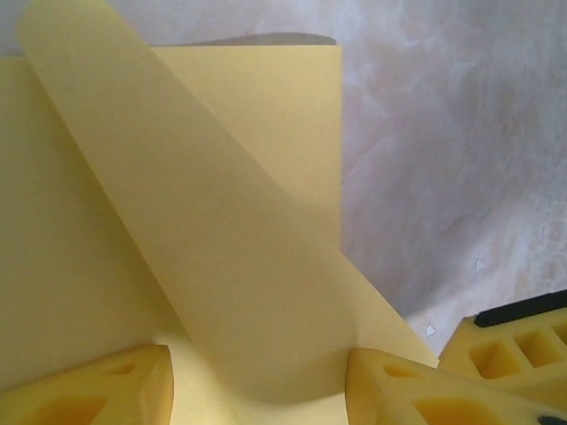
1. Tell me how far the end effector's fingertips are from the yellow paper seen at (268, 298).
17 mm
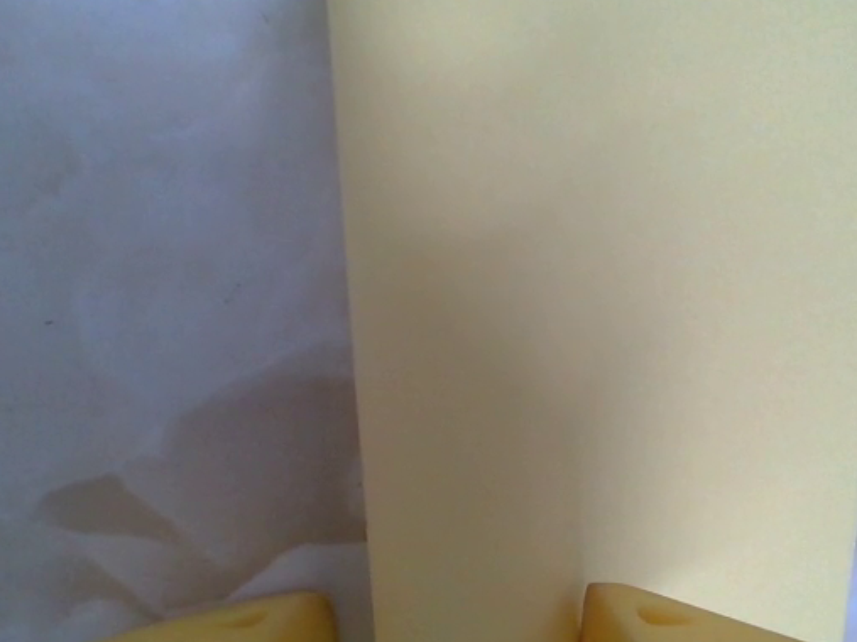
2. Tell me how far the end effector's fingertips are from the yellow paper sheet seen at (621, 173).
65 mm
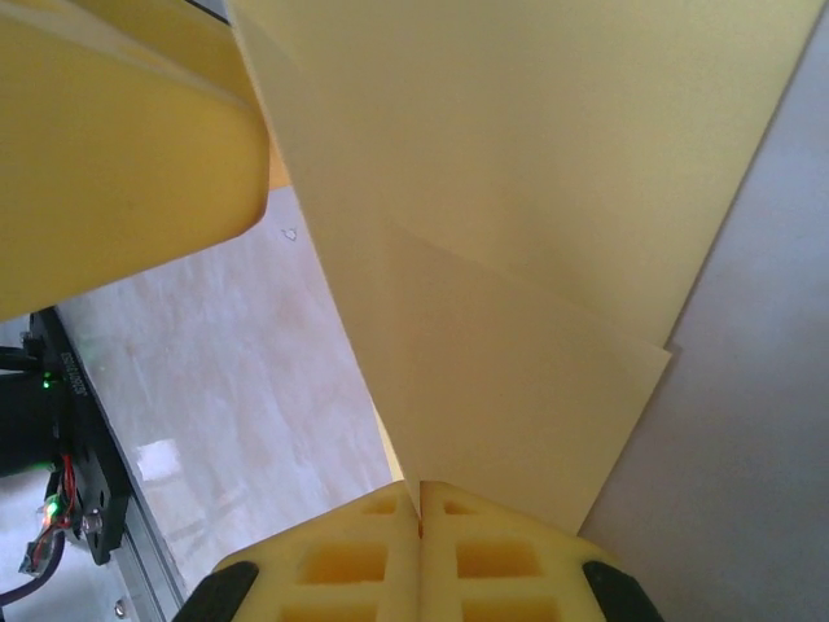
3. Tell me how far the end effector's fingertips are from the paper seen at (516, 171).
63 mm
